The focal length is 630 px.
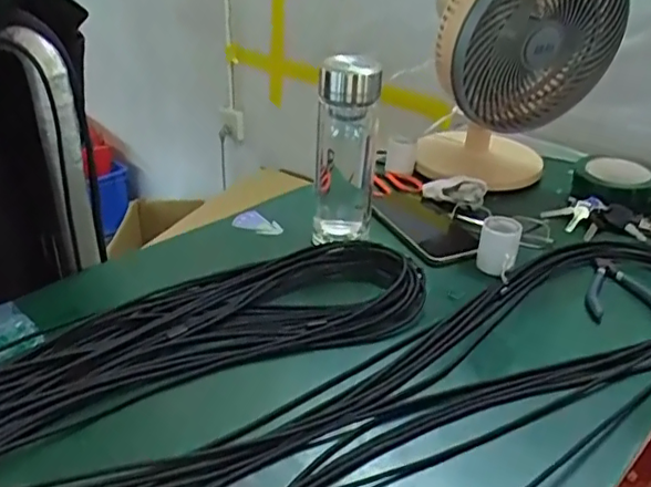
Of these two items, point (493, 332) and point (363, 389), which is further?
point (493, 332)

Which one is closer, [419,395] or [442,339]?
[419,395]

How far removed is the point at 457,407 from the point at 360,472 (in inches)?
4.10

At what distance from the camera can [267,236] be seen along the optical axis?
0.737 metres

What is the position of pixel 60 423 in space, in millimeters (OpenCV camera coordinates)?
(-195, 132, 464)

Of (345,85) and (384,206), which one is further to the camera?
(384,206)

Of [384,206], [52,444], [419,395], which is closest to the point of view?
[52,444]

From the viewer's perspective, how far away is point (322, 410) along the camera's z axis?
0.491 m

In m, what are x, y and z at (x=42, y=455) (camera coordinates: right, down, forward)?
(-0.199, 0.149, 0.445)

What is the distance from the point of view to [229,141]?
185.3cm

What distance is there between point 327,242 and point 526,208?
321 millimetres

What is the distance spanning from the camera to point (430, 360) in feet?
1.821

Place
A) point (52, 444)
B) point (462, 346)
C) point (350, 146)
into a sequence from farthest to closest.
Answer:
point (350, 146) > point (462, 346) > point (52, 444)

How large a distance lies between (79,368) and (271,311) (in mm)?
175

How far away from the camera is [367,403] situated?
19.58 inches

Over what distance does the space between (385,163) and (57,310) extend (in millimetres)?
503

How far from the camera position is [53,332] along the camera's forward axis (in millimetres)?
560

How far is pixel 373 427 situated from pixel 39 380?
26.0 centimetres

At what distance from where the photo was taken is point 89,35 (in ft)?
7.402

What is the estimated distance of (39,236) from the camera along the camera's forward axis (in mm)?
620

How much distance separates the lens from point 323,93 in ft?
2.116

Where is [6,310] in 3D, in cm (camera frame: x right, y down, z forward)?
(-29.8, 6.3, 59.1)

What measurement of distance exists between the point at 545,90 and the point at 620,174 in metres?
0.150
